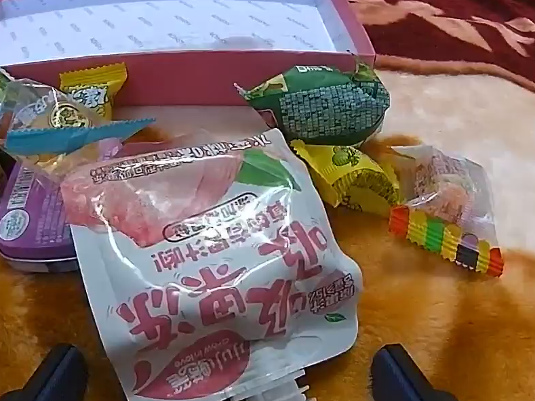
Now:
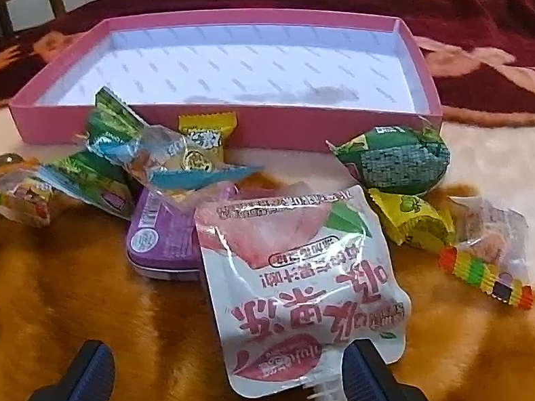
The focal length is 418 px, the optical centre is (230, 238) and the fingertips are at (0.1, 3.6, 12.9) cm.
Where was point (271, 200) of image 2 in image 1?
[162, 154]
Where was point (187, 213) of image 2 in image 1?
[59, 184]
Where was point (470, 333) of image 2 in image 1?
[438, 308]
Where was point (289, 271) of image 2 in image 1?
[193, 245]
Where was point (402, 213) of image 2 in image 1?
[336, 168]
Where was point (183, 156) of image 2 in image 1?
[52, 112]
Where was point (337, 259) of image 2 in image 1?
[257, 224]
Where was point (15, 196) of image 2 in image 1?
out of view
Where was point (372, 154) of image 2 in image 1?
[293, 97]
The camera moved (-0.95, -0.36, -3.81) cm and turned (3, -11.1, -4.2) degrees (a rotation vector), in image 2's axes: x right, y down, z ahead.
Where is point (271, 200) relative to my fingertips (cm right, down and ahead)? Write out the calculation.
In image 1: (162, 154)
Lens distortion: small
Corrected for the turn = (162, 154) rotated by (-3, 11.1, 4.2) degrees = (249, 176)
Disparity in y = 176 - 200 = -24 px
Pixels from centre = 176 - 238 = -62 px
Depth = (focal length * move down - pixels from centre * move ahead) / disparity = (418 * (-0.36) - (-62) * (-3.81)) / (-24) = (-150.48 - 236.22) / (-24) = -386.7 / (-24) = 16.1 cm
Right of the camera = (x - centre x) * depth / focal length = (271 - 230) * 16.1 / 418 = 1.6 cm
Down from the camera = (y - centre y) * depth / focal length = (200 - 238) * 16.1 / 418 = -1.5 cm
Offset = (right, down, depth) - fingertips = (1.6, -1.5, 16.1) - (0.1, 3.6, 12.9) = (1.5, -5.1, 3.2) cm
Between the fingers? no
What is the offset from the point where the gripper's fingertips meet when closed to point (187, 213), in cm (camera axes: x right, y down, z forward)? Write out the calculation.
In image 1: (59, 184)
Lens distortion: too large to triangulate
Depth by eye: about 18.6 cm
Right of the camera = (x - centre x) * depth / focal length = (187 - 230) * 18.6 / 418 = -1.9 cm
Down from the camera = (y - centre y) * depth / focal length = (213 - 238) * 18.6 / 418 = -1.1 cm
Offset = (right, down, depth) - fingertips = (-1.9, -1.1, 18.6) - (0.1, 3.6, 12.9) = (-2.0, -4.7, 5.7) cm
Between the fingers? no
